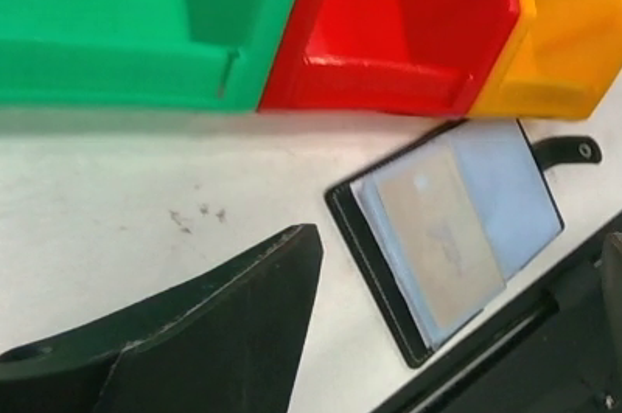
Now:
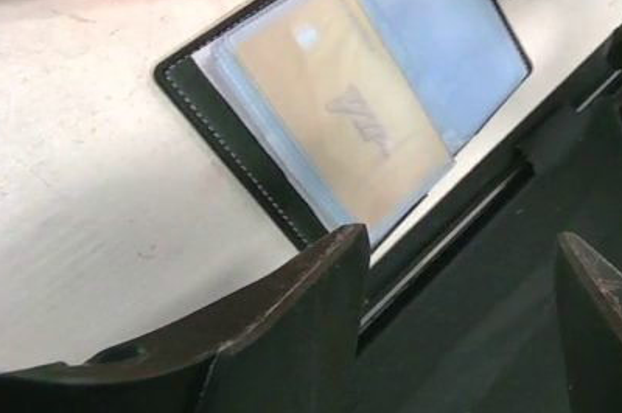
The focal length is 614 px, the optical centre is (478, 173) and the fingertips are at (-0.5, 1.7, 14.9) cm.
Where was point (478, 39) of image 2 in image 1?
[528, 199]
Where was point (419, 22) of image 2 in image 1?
[491, 182]
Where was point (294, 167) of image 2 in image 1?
[400, 271]
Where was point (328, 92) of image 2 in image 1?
[429, 222]
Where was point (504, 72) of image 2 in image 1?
[545, 226]
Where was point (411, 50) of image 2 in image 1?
[484, 201]
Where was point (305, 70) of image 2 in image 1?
[417, 205]
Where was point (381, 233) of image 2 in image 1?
[448, 333]
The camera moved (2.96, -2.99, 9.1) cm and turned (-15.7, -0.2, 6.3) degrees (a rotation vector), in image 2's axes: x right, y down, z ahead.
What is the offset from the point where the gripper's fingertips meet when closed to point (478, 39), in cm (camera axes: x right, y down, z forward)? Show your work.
In image 1: (528, 199)
Lens distortion: small
Corrected for the turn = (528, 199) rotated by (15.7, 0.2, -6.3) degrees = (525, 22)
Shift in x = 525 - 478 = 47 px
Pixels from centre = 525 - 478 = 47 px
Depth = (focal length * move right - pixels from centre * move ahead) / shift = (614 * 2.96 - 47 * 9.1) / 47 = (1817.44 - 427.7) / 47 = 1389.74 / 47 = 29.6 cm
Right of the camera = (x - centre x) * depth / focal length = (478 - 478) * 29.6 / 614 = 0.0 cm
Down from the camera = (y - centre y) * depth / focal length = (39 - 173) * 29.6 / 614 = -6.5 cm
From the fingertips = (right, down, depth) - fingertips = (0.0, -6.5, 29.6) - (-0.5, 1.7, 14.9) = (0.5, -8.2, 14.7) cm
Between the fingers? no
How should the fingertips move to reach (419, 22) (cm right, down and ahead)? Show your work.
In image 1: (491, 182)
Lens distortion: small
Corrected for the turn = (491, 182) rotated by (15.7, 0.2, -6.3) degrees = (485, 9)
Shift in x = 485 - 419 = 66 px
Pixels from centre = 485 - 478 = 7 px
Depth = (focal length * move right - pixels from centre * move ahead) / shift = (614 * 2.96 - 7 * 9.1) / 66 = (1817.44 - 63.7) / 66 = 1753.74 / 66 = 26.6 cm
Right of the camera = (x - centre x) * depth / focal length = (419 - 478) * 26.6 / 614 = -2.6 cm
Down from the camera = (y - centre y) * depth / focal length = (22 - 173) * 26.6 / 614 = -6.5 cm
From the fingertips = (right, down, depth) - fingertips = (-2.6, -6.5, 26.6) - (-0.5, 1.7, 14.9) = (-2.1, -8.2, 11.7) cm
Between the fingers? no
